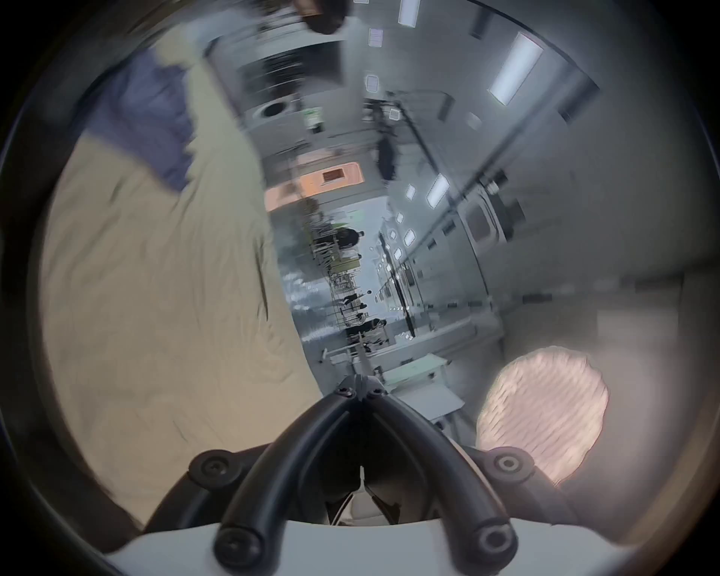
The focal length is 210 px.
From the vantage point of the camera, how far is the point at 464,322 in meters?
6.32

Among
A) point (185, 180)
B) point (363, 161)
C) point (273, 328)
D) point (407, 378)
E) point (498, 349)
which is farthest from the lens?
point (363, 161)

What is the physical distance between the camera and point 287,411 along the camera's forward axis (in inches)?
26.98

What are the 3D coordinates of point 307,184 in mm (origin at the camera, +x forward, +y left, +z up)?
(7122, 1937, 3815)

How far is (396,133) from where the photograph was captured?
634.7 cm

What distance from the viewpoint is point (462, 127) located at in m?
4.44

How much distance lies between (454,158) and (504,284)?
13.173ft

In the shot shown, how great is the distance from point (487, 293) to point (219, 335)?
290.92 inches

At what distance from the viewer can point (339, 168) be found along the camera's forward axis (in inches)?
284.01

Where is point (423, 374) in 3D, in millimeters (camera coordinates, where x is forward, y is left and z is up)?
(3887, -1258, -1702)

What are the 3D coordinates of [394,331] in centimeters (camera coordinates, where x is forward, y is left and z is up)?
(729.3, -121.3, -151.4)

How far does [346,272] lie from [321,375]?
488.1cm

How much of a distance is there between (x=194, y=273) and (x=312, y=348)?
9.192 feet

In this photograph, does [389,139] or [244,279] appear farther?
[389,139]

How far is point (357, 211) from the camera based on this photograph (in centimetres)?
745.2

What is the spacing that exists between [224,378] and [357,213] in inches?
299.10

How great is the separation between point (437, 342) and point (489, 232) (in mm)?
4068

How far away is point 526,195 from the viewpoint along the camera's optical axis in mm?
3631

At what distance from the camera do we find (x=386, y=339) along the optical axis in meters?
7.22

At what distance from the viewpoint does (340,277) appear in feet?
24.34

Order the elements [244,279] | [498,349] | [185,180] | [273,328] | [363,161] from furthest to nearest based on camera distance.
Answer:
[363,161], [498,349], [273,328], [244,279], [185,180]

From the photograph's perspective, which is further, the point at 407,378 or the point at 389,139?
the point at 389,139

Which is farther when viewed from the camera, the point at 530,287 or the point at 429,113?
the point at 429,113
